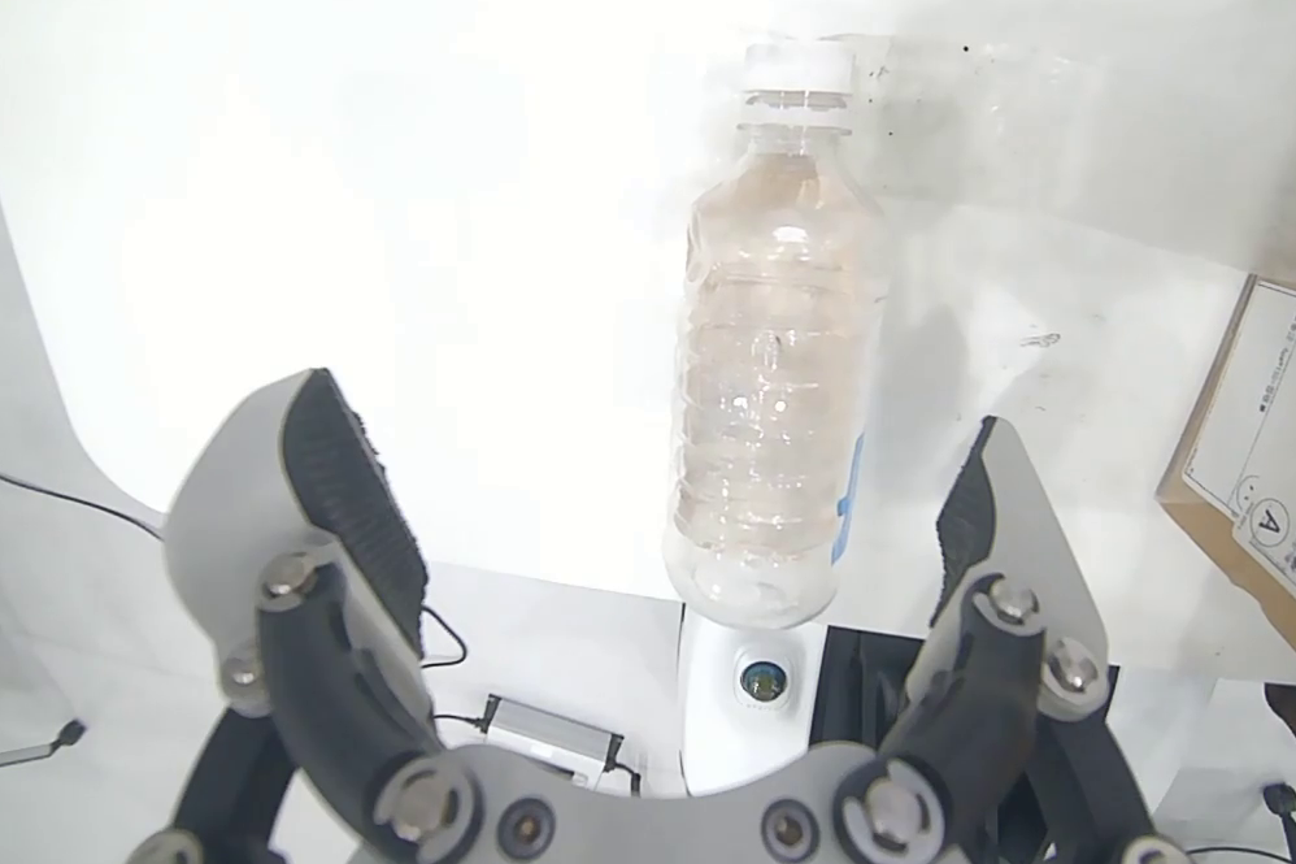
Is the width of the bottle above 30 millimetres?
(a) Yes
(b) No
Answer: (a) Yes
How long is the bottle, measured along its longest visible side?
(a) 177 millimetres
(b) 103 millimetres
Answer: (a) 177 millimetres
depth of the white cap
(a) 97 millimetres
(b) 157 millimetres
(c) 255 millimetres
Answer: (b) 157 millimetres
